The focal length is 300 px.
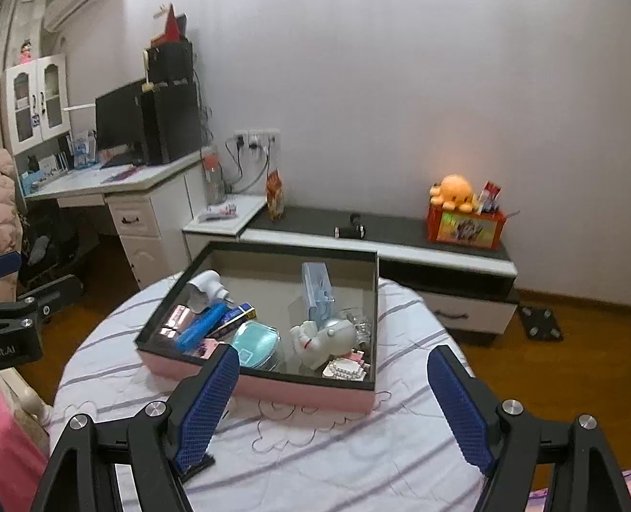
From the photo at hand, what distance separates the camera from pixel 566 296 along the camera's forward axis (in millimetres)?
1327

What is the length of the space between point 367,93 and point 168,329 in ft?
3.967

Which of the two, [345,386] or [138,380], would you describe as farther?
[138,380]

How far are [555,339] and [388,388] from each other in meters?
1.467

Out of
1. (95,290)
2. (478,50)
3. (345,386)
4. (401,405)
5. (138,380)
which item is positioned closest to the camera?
(345,386)

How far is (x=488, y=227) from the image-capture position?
3.573 ft

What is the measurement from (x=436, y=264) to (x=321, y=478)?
0.980m

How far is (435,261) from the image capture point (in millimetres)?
1068

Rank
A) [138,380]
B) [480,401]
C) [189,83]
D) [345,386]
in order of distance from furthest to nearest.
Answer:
[189,83], [138,380], [345,386], [480,401]

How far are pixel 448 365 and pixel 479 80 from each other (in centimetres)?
135.4

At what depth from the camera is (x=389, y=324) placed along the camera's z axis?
385 mm

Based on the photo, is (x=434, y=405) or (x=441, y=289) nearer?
(x=434, y=405)

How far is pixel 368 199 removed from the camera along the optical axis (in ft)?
4.582

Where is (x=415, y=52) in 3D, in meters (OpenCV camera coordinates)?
(0.408, -0.874, 0.984)

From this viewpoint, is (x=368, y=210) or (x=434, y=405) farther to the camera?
(x=368, y=210)

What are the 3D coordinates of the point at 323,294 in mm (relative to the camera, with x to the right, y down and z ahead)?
(9, 46, 353)

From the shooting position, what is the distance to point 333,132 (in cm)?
126.9

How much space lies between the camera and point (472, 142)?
1.121 metres

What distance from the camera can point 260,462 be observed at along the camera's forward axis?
0.764ft

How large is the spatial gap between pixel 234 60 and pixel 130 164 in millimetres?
755

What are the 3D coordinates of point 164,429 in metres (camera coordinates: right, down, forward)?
(-0.043, 0.048, 0.065)

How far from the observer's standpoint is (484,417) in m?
0.063

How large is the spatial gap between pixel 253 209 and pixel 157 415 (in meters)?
1.369
